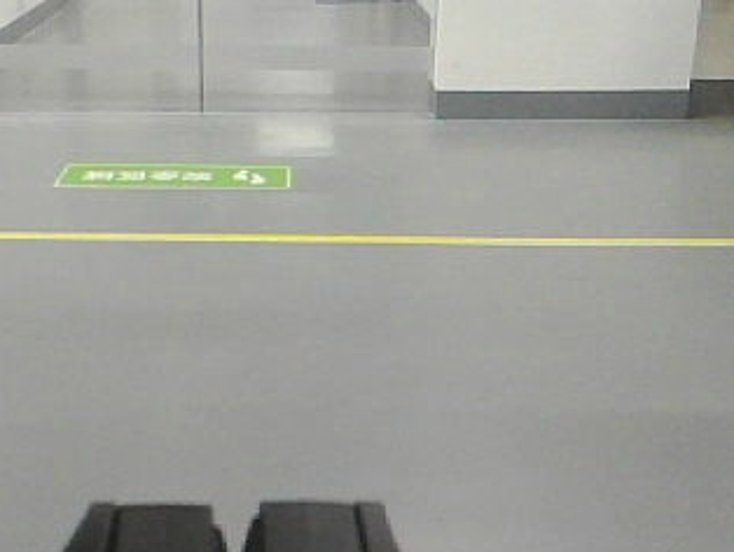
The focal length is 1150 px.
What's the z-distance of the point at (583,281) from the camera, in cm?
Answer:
281 cm
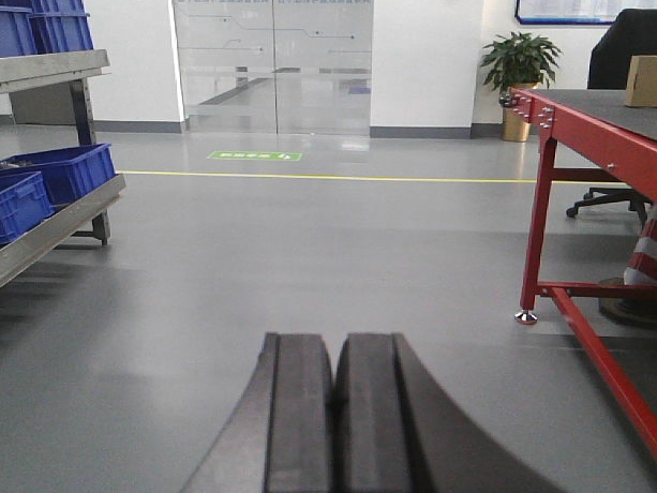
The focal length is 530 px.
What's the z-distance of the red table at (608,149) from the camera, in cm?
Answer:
126 cm
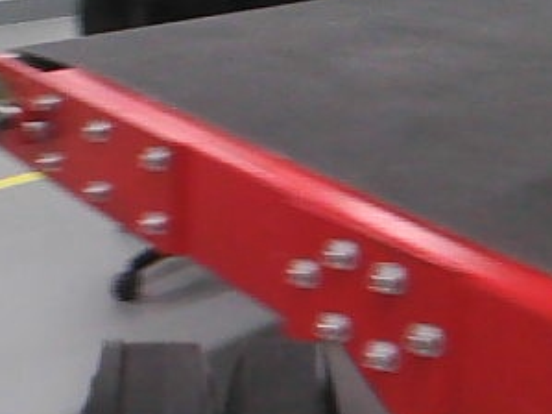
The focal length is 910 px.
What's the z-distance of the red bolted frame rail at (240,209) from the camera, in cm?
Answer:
57 cm
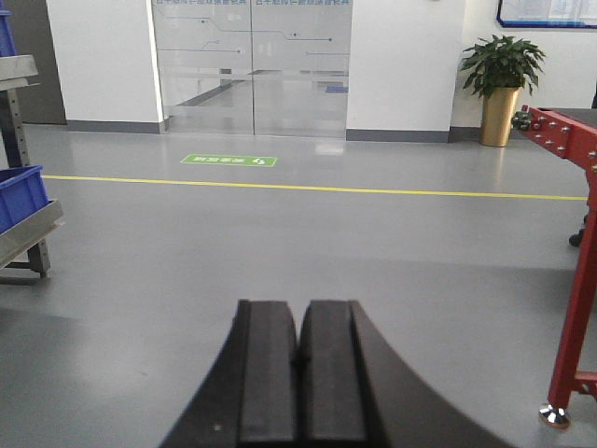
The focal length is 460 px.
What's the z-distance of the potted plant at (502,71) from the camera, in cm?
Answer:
384 cm
